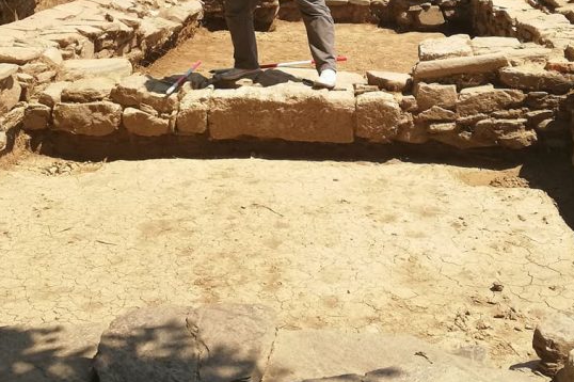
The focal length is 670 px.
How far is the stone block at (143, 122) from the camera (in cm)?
534.0
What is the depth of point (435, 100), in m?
5.309
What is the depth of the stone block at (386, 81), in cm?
561.3
